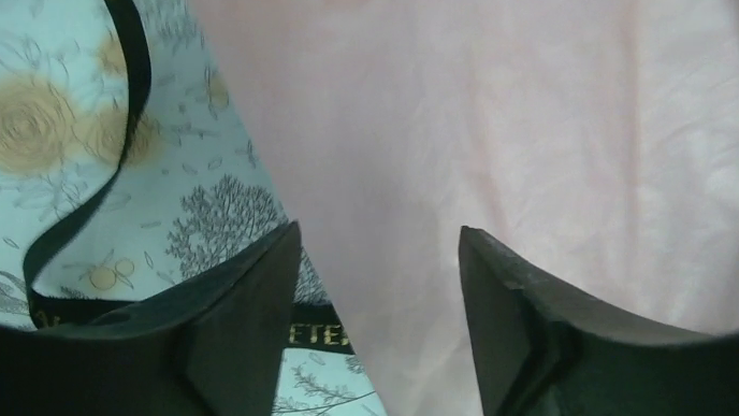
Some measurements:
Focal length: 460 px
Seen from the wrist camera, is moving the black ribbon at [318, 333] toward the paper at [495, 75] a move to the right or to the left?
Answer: right
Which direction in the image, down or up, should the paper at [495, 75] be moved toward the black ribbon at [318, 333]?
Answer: down
